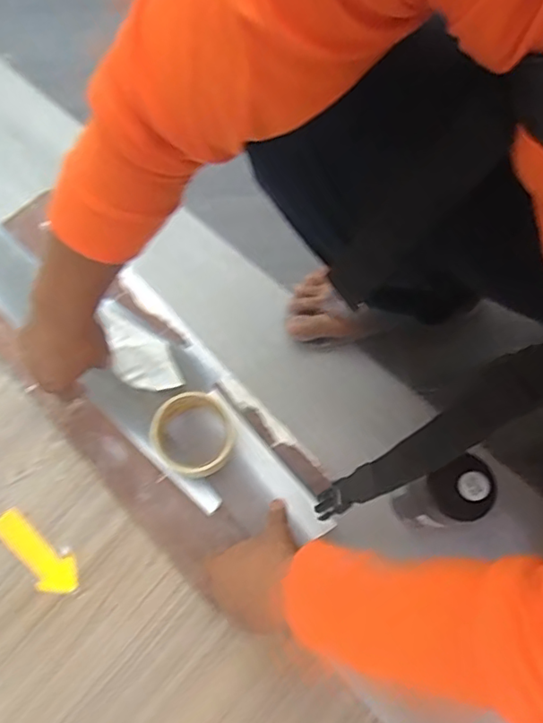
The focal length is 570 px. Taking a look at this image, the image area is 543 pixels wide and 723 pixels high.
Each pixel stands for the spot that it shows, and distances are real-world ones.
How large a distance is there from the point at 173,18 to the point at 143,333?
1.407ft

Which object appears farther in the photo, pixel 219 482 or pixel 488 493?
pixel 219 482

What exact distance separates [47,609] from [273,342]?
0.406 m

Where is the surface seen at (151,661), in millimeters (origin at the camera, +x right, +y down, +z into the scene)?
(-130, 326, 615)

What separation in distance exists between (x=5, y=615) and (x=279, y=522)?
0.335 meters

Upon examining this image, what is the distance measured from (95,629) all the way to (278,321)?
421 mm

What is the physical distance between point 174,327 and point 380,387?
0.883 ft

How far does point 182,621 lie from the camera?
62.8cm

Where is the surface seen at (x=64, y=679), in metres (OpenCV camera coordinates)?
(-0.222, 0.341, 0.606)

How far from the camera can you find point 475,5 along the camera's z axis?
0.247 m

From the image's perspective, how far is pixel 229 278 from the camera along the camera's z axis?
0.747m

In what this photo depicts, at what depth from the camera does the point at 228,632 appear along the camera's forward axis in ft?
2.054

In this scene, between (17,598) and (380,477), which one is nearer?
(380,477)

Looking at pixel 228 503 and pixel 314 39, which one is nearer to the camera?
pixel 314 39

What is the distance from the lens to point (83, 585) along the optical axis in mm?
637

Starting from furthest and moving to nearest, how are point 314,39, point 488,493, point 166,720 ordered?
1. point 166,720
2. point 488,493
3. point 314,39

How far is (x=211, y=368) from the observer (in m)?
0.709

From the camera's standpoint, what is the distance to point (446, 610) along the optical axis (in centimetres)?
31.7

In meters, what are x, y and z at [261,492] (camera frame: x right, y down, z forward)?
(-0.012, 0.153, 0.663)

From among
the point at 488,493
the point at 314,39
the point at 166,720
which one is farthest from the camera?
the point at 166,720

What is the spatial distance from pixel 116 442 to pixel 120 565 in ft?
0.460

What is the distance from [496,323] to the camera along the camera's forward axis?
698 millimetres

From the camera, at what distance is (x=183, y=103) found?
333 millimetres
